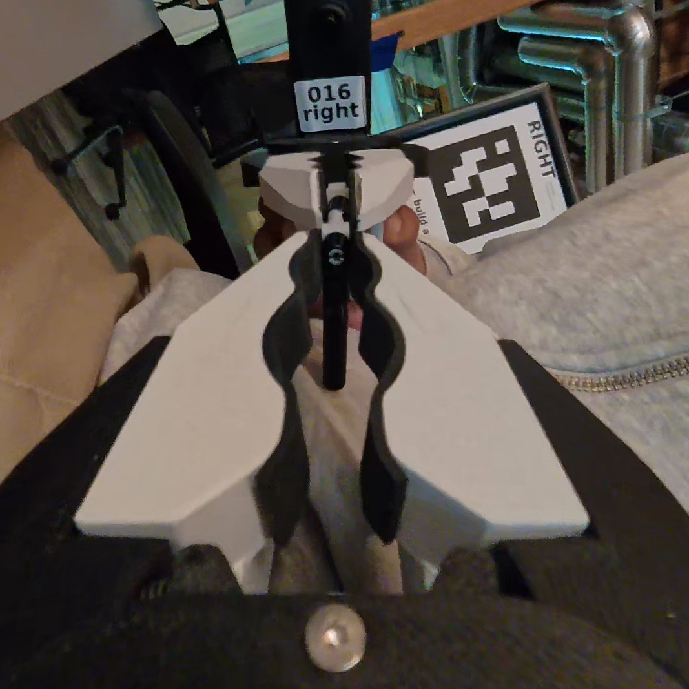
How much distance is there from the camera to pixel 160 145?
367 millimetres

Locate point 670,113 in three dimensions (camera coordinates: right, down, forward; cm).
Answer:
(169.0, -120.9, 256.6)

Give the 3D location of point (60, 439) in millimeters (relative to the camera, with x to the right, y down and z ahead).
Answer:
(-41, 13, 77)

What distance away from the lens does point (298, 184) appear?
176mm

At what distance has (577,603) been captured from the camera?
6.1 cm

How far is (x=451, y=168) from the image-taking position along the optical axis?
0.788 metres

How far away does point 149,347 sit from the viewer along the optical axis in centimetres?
9.2

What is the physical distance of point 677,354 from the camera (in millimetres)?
231

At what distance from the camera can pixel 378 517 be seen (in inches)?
3.34

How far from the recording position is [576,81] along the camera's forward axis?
2899 millimetres

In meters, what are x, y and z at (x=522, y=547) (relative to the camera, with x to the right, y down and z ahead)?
(0.021, 0.024, 0.066)

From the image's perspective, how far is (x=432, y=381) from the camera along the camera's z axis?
0.283ft

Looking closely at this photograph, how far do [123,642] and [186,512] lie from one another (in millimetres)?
17
